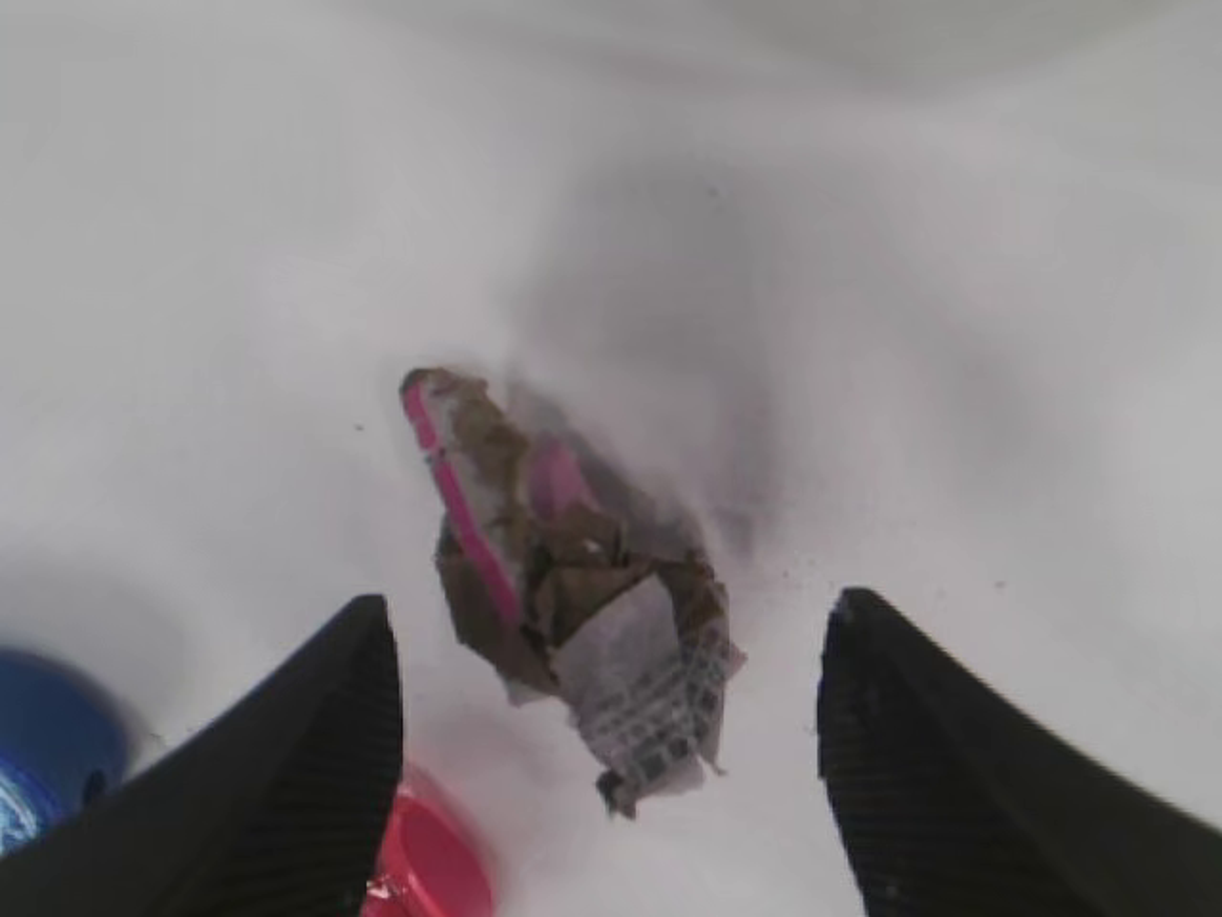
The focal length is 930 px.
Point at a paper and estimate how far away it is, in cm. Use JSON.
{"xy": [573, 595], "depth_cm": 11.8}
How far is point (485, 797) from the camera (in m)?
0.157
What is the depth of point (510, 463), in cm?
11.7
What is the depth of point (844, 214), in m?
0.125
